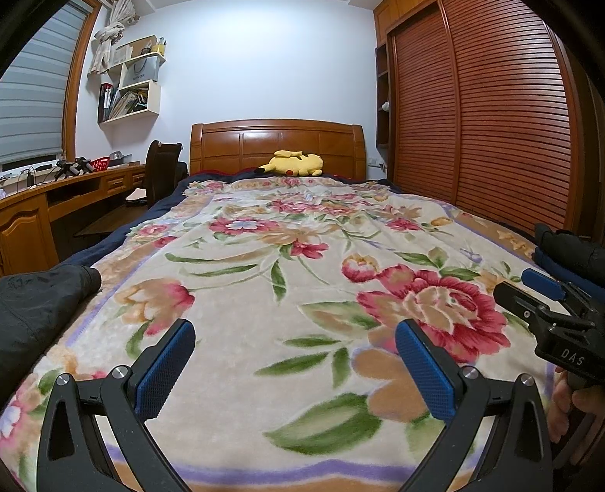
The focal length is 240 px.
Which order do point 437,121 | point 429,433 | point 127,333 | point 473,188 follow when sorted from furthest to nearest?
point 437,121 > point 473,188 > point 127,333 > point 429,433

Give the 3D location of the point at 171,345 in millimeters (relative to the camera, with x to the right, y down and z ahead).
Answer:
(-52, 39, 80)

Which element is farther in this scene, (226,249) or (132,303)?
(226,249)

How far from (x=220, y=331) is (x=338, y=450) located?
187mm

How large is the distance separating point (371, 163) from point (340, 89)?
64.8cm

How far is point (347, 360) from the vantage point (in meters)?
0.227

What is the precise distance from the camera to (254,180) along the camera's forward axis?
1355mm

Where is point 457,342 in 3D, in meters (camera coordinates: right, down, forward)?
(0.200, 0.120, 0.242)

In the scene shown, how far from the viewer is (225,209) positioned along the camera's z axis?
0.804 metres

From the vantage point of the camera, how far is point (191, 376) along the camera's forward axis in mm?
187

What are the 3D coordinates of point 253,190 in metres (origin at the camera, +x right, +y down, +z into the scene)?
(-0.248, -0.284, 1.191)

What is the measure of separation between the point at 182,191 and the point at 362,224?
1.028 m

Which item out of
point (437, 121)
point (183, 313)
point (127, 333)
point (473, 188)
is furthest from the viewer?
point (437, 121)

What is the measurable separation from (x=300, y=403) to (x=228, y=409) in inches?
2.43

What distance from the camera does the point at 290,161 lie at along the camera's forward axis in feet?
4.899

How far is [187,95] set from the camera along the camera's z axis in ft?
4.596

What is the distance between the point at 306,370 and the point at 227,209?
2.295 feet

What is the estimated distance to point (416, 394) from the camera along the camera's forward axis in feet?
0.582

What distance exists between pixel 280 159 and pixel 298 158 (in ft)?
0.399

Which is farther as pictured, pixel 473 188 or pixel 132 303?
pixel 473 188

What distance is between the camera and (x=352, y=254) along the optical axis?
19.85 inches

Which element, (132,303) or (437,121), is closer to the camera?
(132,303)

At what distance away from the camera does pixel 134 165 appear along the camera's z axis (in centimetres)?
140.7
